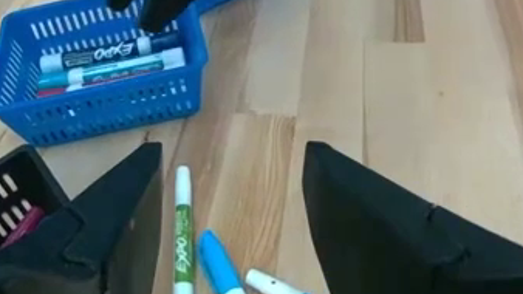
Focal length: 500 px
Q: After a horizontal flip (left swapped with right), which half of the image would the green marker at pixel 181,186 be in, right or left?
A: right
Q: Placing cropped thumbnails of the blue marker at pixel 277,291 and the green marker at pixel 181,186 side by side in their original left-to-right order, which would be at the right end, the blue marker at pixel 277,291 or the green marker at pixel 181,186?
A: the blue marker
